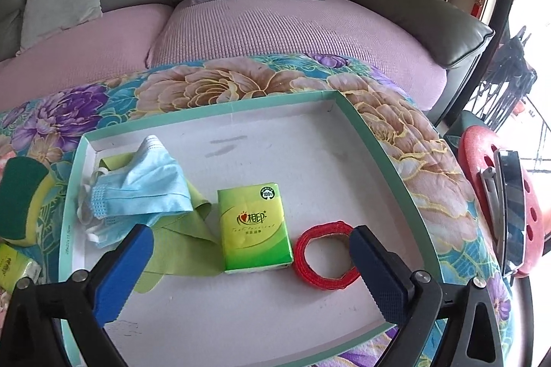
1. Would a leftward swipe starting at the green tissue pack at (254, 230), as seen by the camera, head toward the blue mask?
yes
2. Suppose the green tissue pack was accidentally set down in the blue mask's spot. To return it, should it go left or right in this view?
right
